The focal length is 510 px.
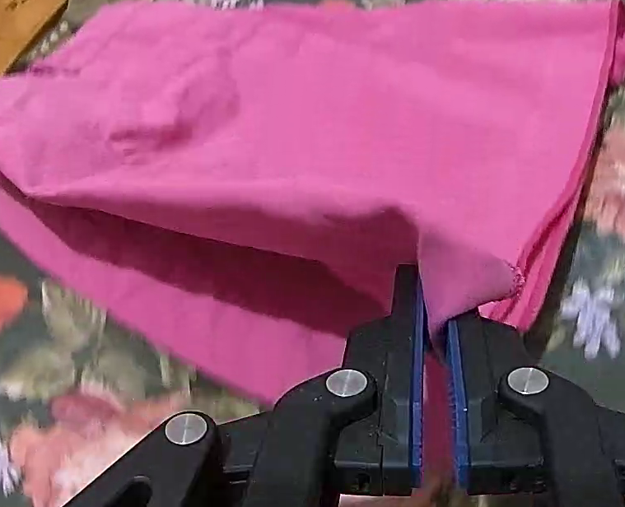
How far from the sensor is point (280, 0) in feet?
1.09

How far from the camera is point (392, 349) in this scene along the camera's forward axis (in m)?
0.09

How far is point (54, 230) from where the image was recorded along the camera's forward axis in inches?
7.37

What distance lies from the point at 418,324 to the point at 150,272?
4.28 inches

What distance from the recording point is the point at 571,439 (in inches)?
2.52

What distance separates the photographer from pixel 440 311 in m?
0.10

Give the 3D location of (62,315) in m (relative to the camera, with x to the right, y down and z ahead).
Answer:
(-0.087, 0.024, 0.161)

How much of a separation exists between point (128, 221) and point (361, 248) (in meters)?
0.10

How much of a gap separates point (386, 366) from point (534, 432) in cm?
2.9

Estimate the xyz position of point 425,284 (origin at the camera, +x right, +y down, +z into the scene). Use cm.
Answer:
(2.4, 0.7, 10.7)

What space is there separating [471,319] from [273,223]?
59mm

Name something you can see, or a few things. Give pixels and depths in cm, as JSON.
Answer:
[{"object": "pants", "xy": [306, 125], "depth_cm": 23.5}]

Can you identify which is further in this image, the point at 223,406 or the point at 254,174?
the point at 254,174

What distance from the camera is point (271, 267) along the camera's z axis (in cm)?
16.6

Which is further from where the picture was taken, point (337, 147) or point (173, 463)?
point (337, 147)

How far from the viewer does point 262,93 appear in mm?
253

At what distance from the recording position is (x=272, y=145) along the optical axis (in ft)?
0.75

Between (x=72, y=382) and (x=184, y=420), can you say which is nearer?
(x=184, y=420)
